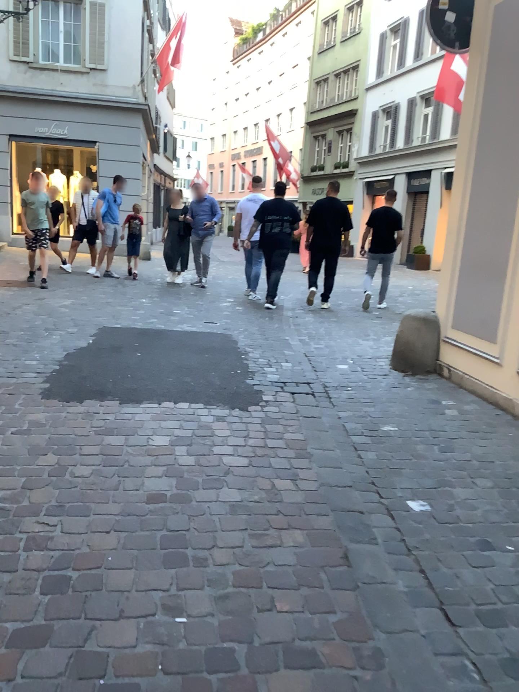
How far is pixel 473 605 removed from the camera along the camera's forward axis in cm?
188

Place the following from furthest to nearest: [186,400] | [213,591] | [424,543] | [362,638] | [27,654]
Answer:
[186,400] > [424,543] > [213,591] > [362,638] > [27,654]

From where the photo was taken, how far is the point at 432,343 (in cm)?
465

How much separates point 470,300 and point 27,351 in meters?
3.37

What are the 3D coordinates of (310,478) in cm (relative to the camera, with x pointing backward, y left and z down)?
(-273, -25, 66)

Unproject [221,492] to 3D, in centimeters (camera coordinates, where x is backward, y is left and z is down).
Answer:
(-251, 16, 67)

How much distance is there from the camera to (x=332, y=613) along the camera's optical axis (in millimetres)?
1795

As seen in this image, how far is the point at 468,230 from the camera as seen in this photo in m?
4.20

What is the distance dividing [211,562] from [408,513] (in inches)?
36.5

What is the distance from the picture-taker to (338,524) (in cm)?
235

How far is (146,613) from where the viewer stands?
5.65 feet

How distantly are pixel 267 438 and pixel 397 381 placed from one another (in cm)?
157

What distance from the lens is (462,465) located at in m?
2.94

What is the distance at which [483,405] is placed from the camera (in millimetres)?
3861

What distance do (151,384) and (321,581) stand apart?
2.23 m

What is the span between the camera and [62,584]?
5.96 feet

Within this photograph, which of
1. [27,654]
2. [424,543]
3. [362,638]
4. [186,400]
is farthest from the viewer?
[186,400]

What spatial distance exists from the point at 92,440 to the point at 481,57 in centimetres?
358

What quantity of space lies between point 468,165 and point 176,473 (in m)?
3.04

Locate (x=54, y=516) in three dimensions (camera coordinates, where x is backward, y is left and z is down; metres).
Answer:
(-2.20, 0.78, 0.68)

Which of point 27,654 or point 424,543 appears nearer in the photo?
point 27,654

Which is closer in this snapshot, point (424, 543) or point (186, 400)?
point (424, 543)
